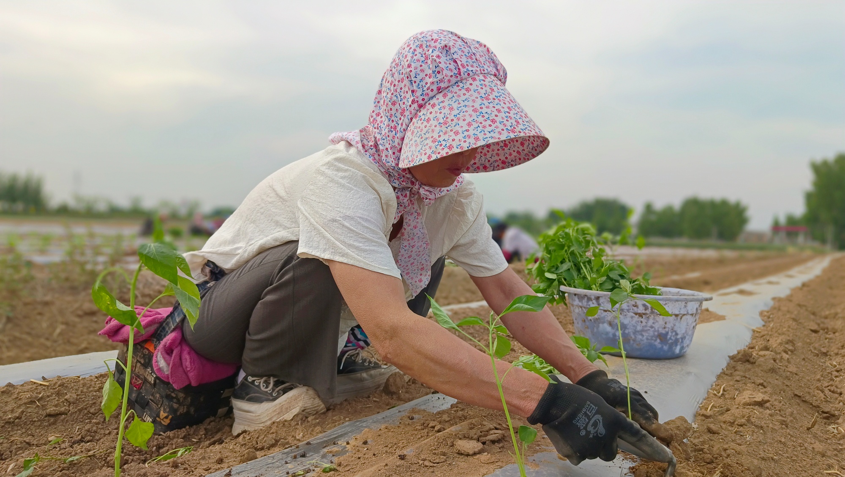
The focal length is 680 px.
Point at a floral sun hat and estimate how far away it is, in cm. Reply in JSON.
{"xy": [437, 126], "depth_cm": 111.5}
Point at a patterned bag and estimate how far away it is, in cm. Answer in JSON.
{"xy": [162, 391], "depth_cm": 133.7}
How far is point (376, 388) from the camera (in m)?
1.501
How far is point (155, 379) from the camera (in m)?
1.344
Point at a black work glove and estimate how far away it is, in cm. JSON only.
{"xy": [582, 423], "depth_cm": 100.3}
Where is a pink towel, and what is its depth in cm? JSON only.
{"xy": [170, 352], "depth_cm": 132.5}
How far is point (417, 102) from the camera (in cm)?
114.8
